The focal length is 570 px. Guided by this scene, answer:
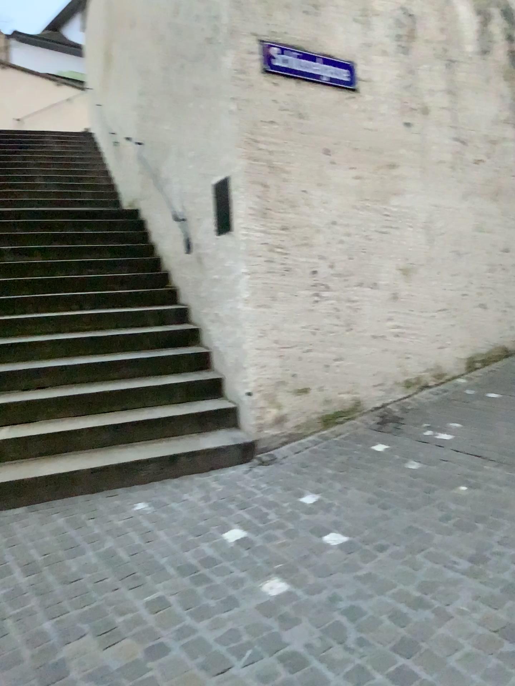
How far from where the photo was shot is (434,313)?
4898 millimetres

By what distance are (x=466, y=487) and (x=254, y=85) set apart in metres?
2.89

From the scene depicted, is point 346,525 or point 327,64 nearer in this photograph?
point 346,525

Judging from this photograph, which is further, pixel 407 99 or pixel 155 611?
pixel 407 99

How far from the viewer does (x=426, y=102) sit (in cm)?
482

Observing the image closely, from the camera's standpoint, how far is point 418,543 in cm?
260

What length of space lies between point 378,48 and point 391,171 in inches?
38.5

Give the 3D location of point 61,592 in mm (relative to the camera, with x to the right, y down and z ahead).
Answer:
(-812, 1073, 2369)

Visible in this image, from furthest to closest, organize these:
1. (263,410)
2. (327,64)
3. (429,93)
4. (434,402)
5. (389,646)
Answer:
1. (429,93)
2. (434,402)
3. (327,64)
4. (263,410)
5. (389,646)

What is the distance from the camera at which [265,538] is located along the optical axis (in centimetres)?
274

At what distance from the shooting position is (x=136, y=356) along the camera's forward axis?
4590 mm

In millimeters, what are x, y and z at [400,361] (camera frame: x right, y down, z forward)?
(1167, 214, 4621)

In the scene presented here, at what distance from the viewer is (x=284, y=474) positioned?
138 inches

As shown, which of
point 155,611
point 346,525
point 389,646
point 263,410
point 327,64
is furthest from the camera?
point 327,64

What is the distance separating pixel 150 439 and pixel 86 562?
1.25m

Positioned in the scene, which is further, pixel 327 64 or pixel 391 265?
pixel 391 265

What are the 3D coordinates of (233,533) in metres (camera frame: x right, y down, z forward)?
(-0.11, 0.98, 2.81)

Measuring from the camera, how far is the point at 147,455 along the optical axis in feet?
11.8

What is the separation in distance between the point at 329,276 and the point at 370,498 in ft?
5.67

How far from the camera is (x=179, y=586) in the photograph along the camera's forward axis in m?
2.37

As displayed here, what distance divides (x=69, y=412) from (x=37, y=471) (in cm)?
59

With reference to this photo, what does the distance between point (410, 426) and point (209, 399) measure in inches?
58.5

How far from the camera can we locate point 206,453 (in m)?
3.74
